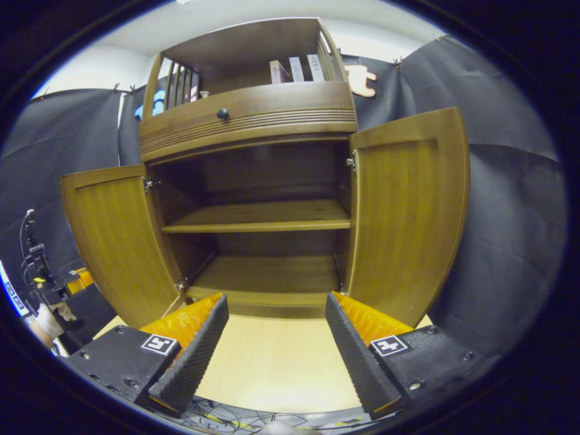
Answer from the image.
The spot at (149, 156) appears at a camera distance of 38.5 cm.
The spot at (365, 225) appears at a camera distance of 38.2 cm.
The actual distance between the spot at (425, 205) and the spot at (231, 141) is close to 39.1 cm.
The distance separating the spot at (365, 225) and the spot at (200, 288) is roughly 56.9 cm.
